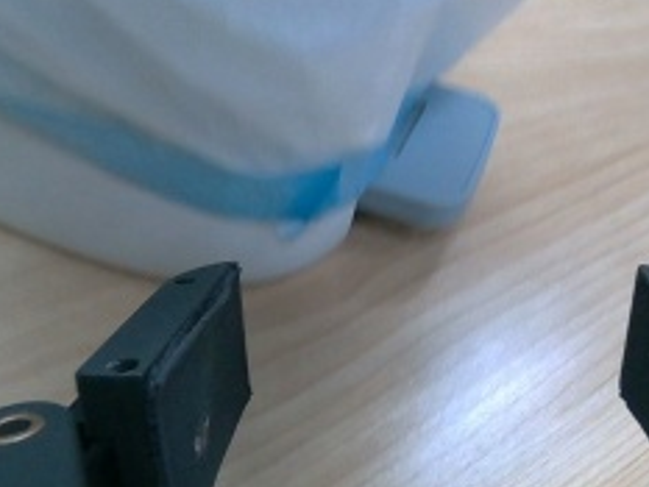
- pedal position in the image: [435, 154]
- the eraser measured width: Not in view
